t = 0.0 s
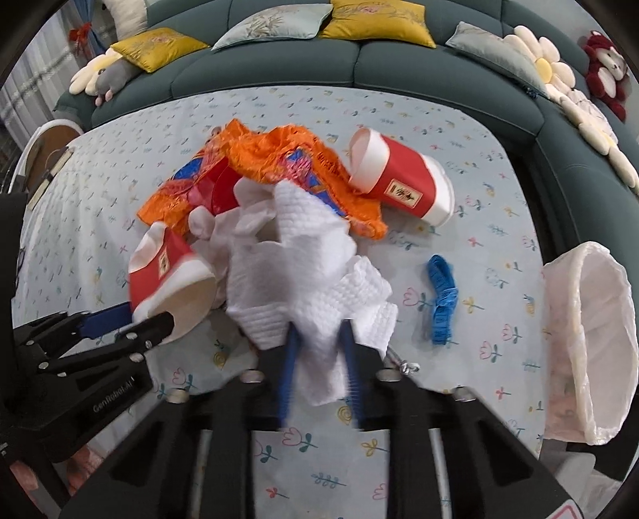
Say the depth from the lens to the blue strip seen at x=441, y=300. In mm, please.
It's about 167 mm away.
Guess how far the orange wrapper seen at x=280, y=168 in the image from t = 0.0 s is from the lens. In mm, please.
Approximately 143 mm.
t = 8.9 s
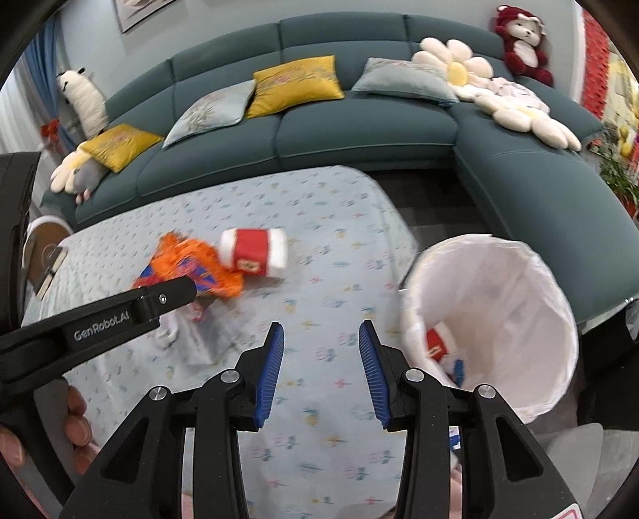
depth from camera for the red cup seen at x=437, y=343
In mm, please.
The red cup seen at x=437, y=343 sits about 407 mm away.
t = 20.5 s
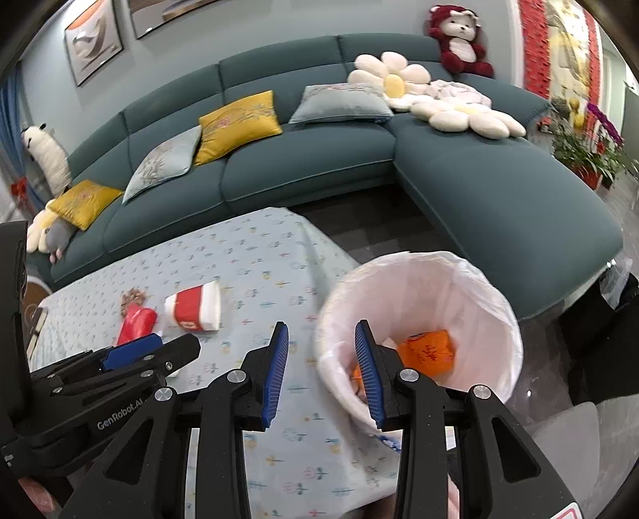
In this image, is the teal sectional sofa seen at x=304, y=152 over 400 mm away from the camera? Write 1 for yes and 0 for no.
1
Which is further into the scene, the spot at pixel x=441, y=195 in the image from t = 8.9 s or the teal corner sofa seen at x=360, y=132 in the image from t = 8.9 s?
The spot at pixel x=441, y=195 in the image from t = 8.9 s, it's more distant.
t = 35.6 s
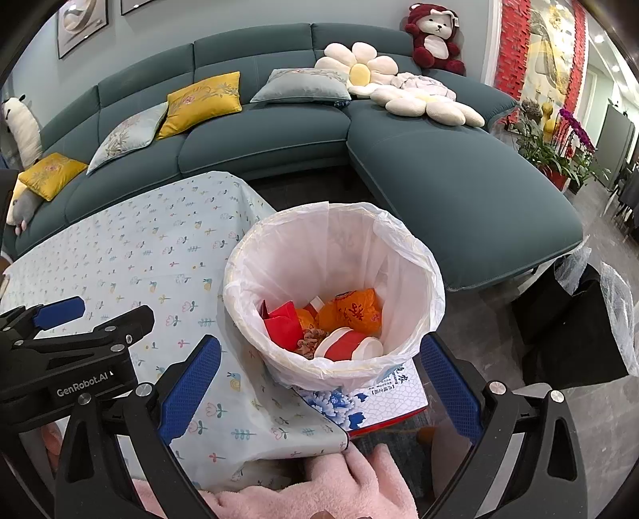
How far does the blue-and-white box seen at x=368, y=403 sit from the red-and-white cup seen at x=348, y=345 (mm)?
Roughly 165 mm in a straight line.
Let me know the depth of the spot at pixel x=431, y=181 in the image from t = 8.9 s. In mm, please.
It's 1099 mm away.
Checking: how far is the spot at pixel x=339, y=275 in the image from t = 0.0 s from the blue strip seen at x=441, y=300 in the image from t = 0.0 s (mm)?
It's about 93 mm.
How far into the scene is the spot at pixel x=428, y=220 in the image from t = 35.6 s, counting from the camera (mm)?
518 mm, roughly.
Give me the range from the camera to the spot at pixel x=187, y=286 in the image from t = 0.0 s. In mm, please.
Estimated at 135 mm.
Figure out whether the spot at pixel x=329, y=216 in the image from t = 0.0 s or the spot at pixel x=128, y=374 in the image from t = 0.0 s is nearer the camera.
the spot at pixel x=128, y=374 in the image from t = 0.0 s
